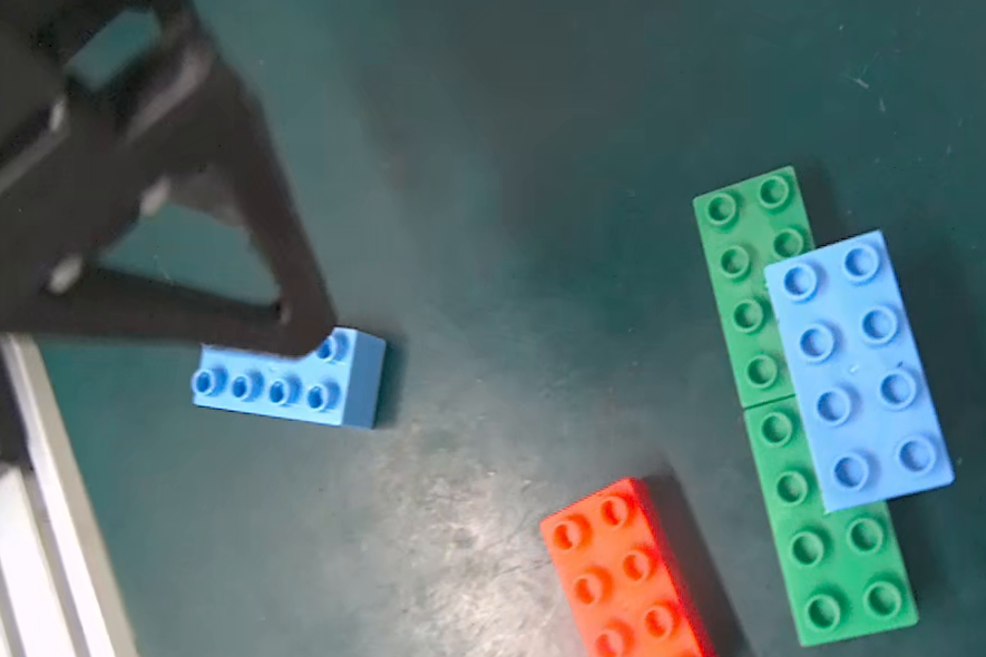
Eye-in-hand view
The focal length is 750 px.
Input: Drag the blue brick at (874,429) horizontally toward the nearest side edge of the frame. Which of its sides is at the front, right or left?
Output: Right.
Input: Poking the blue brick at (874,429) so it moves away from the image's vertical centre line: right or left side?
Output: Left.
